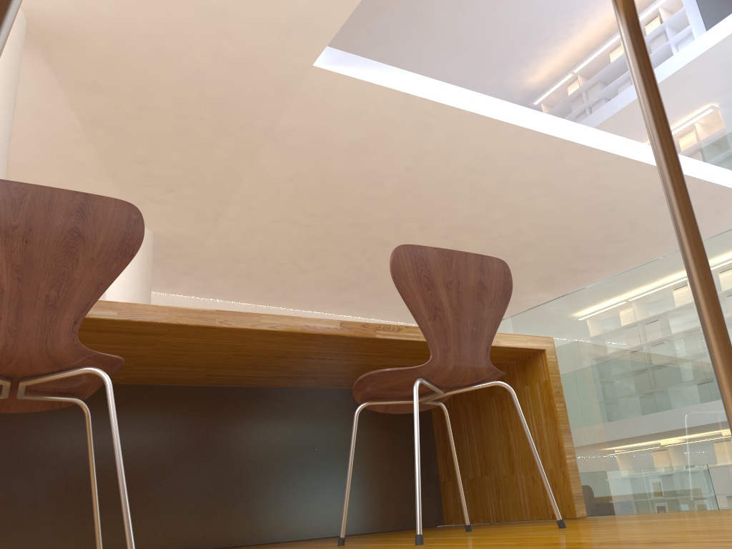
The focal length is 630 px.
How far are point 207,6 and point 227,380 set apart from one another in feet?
9.00

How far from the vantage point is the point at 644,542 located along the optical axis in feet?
2.84

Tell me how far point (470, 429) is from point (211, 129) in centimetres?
357

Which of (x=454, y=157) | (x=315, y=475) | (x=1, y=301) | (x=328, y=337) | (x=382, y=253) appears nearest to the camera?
(x=1, y=301)

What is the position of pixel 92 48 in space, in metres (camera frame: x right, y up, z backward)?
(-1.81, 1.49, -4.20)

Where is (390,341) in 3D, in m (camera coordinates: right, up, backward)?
(0.08, -0.21, -1.95)

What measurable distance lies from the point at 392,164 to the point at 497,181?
3.52 feet

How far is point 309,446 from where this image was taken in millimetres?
2449

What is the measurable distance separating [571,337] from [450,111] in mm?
3218

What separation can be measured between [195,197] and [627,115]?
583 centimetres

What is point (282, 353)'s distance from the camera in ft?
6.49

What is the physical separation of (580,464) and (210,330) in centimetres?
136

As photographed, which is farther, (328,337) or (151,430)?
(151,430)

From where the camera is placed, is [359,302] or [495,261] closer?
[495,261]

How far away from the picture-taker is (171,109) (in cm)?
485

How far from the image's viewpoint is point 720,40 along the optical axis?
718cm

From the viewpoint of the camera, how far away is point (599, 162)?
19.1 feet

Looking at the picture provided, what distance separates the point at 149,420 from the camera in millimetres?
2195

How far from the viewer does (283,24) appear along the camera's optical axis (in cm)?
422

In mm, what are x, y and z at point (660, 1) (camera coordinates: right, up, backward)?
(4300, 3997, -9266)

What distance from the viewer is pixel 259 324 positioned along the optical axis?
1.73 m

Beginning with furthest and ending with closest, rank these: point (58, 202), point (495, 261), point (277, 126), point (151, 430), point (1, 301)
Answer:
1. point (277, 126)
2. point (151, 430)
3. point (495, 261)
4. point (58, 202)
5. point (1, 301)

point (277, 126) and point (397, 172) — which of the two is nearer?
point (277, 126)
